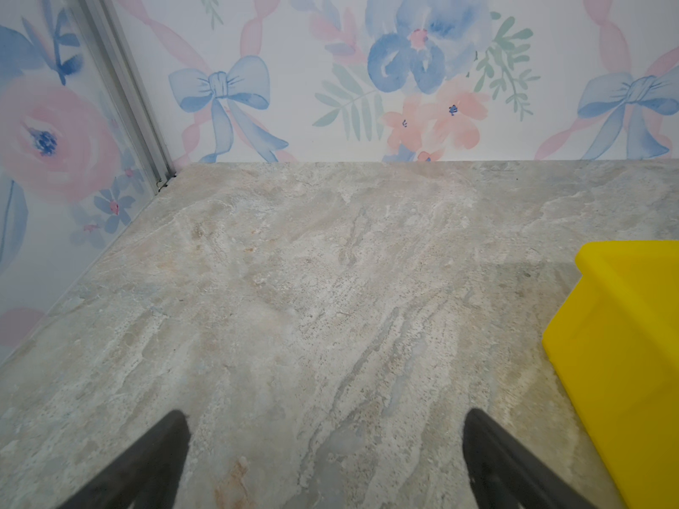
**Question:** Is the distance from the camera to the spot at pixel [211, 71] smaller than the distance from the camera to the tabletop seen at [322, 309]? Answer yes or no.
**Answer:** No.

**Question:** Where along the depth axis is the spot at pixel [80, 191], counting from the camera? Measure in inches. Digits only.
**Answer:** 13.1

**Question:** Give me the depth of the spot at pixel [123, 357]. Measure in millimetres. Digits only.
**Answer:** 204

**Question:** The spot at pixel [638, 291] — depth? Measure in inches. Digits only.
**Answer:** 7.1

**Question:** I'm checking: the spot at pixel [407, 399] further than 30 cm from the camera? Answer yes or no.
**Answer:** No.

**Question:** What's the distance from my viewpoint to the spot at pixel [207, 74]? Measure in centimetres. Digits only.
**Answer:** 39.1

